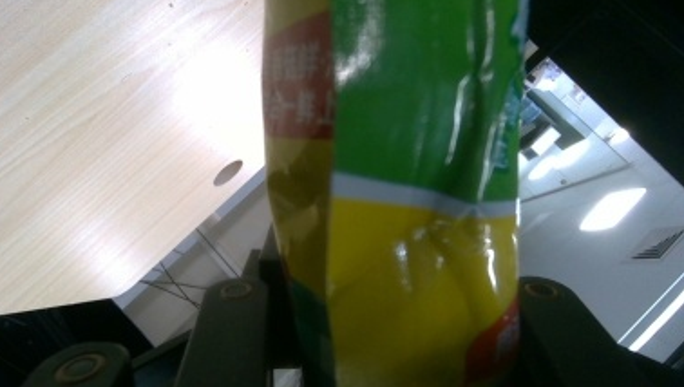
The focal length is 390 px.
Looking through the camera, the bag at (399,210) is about 5.6 cm away.
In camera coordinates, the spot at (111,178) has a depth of 39.5 cm.
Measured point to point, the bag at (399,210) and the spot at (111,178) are 41.8 cm apart.
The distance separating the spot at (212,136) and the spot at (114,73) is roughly 19.7 cm.
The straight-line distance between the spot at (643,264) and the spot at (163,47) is 320.2 cm.
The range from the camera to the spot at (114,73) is 28.1 cm.
